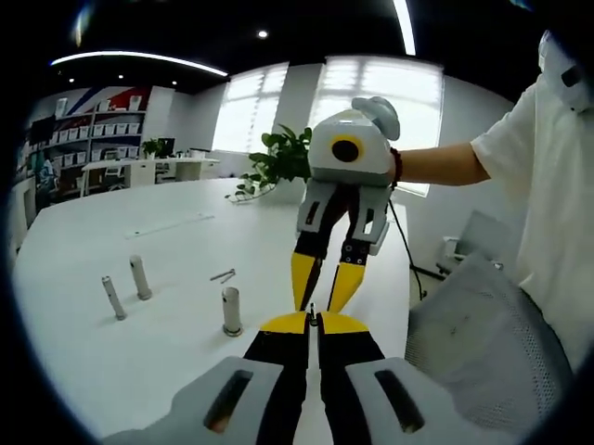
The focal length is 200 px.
I need the depth offset of pixel <443, 190> relative to pixel <421, 324>, please.
1.61 metres.

I need the depth offset of pixel <238, 164> relative to pixel <192, 164>, please.
0.49 metres.

I need the depth offset of pixel <398, 207> relative to pixel <345, 148>, please.
1.48 metres.

In three-dimensional space, how far apart are pixel <324, 82> and pixel <398, 207>?
2.16 metres.

What's the z-distance of pixel <324, 82> from the camera?
2.34 metres.

How long would a straight line from pixel <238, 164> to pixel <345, 148> be?
3.71 metres.

